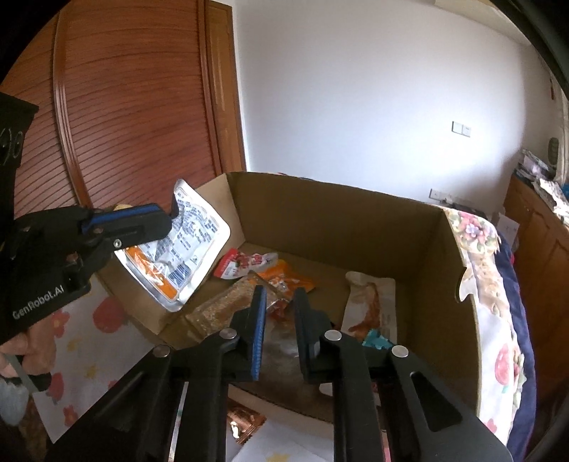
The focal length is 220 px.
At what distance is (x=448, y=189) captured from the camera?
1388 millimetres

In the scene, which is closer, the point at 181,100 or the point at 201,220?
the point at 201,220

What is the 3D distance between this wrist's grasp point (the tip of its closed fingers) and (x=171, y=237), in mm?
81

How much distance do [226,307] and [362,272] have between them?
19.0 centimetres

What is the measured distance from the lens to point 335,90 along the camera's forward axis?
4.630 feet

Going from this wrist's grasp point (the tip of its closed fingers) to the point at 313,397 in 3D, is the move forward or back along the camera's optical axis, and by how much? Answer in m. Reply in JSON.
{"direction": "forward", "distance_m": 0.031}

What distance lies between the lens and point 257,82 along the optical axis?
64.09 inches

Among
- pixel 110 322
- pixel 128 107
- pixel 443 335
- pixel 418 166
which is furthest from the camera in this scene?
pixel 418 166

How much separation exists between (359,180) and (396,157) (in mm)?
395

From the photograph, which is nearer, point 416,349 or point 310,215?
point 416,349

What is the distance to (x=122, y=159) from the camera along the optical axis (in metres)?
0.609

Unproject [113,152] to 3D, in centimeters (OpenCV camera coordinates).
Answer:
(-58.1, -29.3, 56.6)

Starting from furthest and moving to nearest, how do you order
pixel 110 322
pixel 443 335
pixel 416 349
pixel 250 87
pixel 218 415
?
pixel 250 87, pixel 110 322, pixel 416 349, pixel 443 335, pixel 218 415

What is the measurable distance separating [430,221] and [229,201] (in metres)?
0.280

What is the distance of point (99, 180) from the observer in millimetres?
545

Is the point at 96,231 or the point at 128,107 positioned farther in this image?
the point at 128,107

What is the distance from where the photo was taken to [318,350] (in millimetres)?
74

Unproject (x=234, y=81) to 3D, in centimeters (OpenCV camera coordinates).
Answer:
(-40.0, -140.7, 161.3)

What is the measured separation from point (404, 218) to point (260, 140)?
6.518ft

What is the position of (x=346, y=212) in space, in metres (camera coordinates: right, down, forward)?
(0.083, -0.029, 0.261)

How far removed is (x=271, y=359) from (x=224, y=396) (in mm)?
152

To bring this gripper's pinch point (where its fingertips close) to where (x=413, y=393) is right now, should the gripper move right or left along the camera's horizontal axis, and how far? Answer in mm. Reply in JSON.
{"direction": "right", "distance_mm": 40}

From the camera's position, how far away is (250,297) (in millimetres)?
224

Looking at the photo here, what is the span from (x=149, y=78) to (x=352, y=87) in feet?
4.668

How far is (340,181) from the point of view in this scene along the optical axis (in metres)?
1.849

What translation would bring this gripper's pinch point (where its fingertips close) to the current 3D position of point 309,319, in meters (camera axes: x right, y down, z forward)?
(0.013, 0.000, -0.039)

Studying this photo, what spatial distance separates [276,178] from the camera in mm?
283
